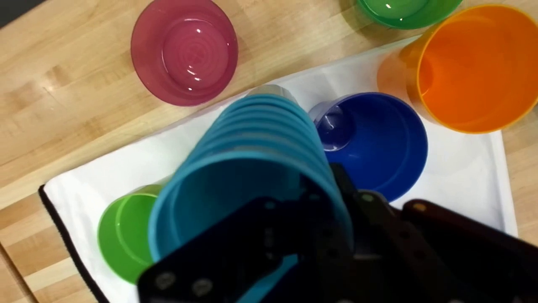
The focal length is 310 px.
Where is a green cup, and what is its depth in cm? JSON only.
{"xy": [122, 230], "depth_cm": 29.8}
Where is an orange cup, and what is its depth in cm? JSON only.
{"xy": [464, 72], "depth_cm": 30.8}
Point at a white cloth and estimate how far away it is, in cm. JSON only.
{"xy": [464, 181], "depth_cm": 38.4}
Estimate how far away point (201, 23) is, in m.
0.374
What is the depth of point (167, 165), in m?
0.407
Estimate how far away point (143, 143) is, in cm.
40.2
